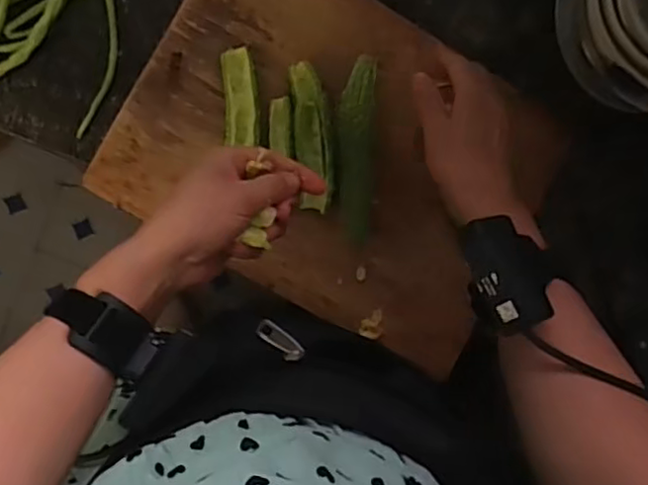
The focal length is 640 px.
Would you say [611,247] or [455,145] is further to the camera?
[611,247]

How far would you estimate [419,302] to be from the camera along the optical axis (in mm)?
600

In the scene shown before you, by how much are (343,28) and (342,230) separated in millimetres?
180

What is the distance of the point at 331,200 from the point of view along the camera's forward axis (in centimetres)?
56.5

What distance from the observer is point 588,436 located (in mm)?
354

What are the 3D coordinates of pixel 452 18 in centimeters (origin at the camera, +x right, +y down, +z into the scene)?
(12.1, -21.1, 61.5)

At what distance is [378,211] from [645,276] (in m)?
0.278

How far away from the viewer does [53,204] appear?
4.087ft

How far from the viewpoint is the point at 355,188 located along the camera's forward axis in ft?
1.866

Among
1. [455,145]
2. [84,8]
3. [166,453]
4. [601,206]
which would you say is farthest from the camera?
[601,206]

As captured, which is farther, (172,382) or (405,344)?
(405,344)

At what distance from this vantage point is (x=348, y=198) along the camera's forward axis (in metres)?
0.569

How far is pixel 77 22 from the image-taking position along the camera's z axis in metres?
0.563

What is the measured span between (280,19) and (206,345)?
317 mm

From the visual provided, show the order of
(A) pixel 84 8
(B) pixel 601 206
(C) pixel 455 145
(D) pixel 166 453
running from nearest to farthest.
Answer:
(D) pixel 166 453 → (C) pixel 455 145 → (A) pixel 84 8 → (B) pixel 601 206

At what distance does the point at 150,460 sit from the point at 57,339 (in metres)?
0.086

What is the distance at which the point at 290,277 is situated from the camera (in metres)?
0.573

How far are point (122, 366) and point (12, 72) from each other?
1.056 ft

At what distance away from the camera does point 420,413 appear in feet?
1.537

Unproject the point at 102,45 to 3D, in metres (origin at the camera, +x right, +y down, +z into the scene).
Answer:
(-0.196, -0.174, 0.566)

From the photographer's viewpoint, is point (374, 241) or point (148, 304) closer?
point (148, 304)

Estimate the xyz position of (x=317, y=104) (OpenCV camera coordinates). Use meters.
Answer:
(-0.006, -0.120, 0.558)

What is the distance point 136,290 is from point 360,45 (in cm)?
32.2
